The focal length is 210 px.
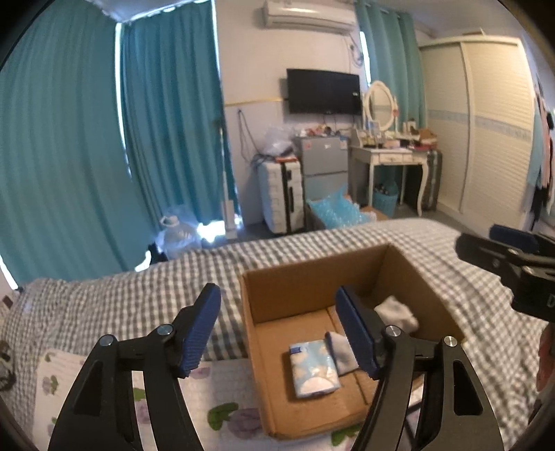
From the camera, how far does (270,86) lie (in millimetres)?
1541

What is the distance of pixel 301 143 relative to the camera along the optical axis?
146.1cm

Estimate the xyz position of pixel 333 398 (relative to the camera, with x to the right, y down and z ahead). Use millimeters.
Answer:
(71, 199, 193)

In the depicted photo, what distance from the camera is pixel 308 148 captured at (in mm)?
1483

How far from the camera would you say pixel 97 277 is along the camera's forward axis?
37.49 inches

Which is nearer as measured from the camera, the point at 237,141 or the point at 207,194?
the point at 237,141

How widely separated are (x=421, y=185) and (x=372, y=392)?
2186mm

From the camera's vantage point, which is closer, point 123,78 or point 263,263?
point 263,263

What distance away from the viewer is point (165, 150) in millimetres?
1658

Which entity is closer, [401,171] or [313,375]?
[313,375]

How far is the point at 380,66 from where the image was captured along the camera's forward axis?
1.474m

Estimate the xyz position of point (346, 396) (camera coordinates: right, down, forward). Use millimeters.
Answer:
(87, 198, 192)

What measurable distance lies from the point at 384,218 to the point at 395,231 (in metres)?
1.134

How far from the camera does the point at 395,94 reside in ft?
5.292

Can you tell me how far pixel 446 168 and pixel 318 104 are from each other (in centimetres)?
157.3

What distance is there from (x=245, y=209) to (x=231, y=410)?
1903mm

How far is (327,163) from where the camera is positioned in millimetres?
1561

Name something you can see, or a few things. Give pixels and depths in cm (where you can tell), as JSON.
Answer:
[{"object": "white sock", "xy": [397, 312], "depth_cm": 22.1}, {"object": "open cardboard box", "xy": [295, 295], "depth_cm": 28.1}, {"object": "wardrobe", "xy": [492, 121]}, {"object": "blue-and-white tissue pack", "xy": [313, 367], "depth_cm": 21.4}]
